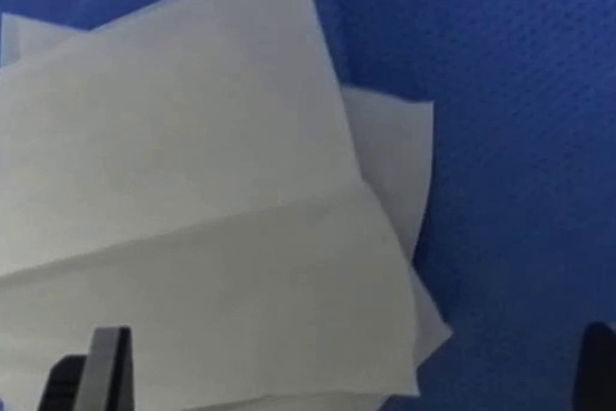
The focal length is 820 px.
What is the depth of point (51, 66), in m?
0.28
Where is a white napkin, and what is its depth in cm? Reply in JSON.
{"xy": [124, 186], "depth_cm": 29.0}
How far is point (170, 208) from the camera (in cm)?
28.5
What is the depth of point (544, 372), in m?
0.30
